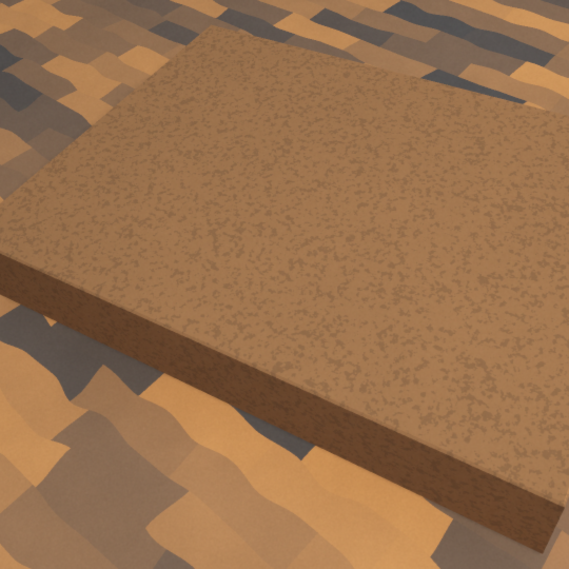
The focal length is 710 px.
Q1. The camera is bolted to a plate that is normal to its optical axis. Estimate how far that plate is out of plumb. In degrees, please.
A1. 49

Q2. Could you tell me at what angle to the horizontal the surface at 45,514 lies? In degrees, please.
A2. 0

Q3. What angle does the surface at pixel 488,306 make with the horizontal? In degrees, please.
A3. 0

